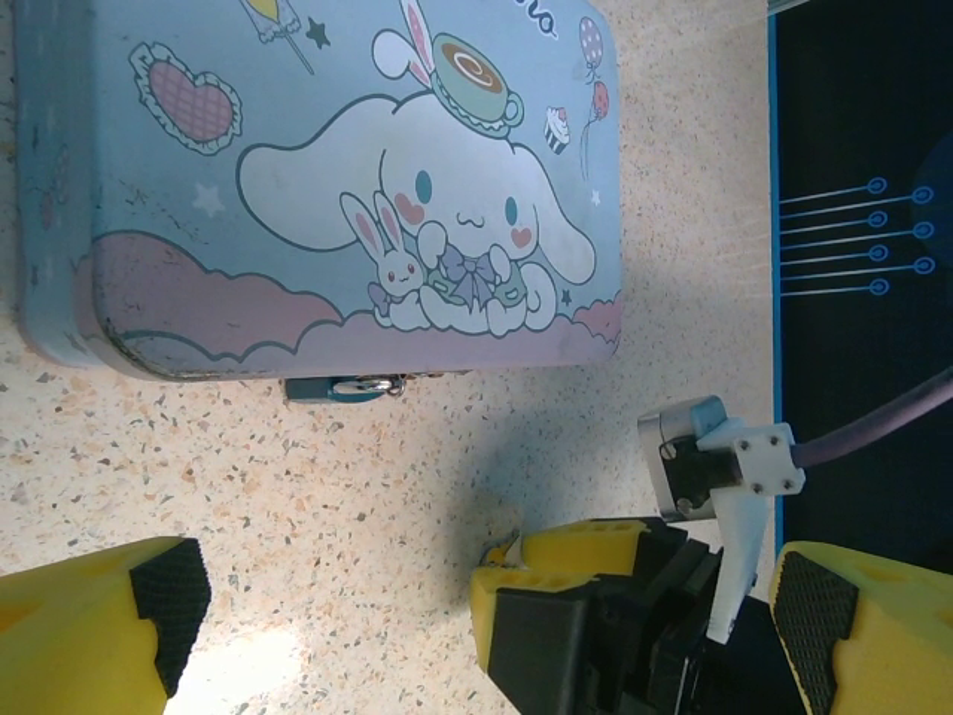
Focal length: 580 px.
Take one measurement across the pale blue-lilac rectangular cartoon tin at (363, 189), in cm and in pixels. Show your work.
True size ≈ 18.1 cm
Endpoints: (20, 189), (618, 189)
Apparent size = 618 - 20 = 598 px
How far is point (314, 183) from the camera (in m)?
0.12
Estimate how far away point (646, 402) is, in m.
0.40
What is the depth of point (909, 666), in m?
0.07
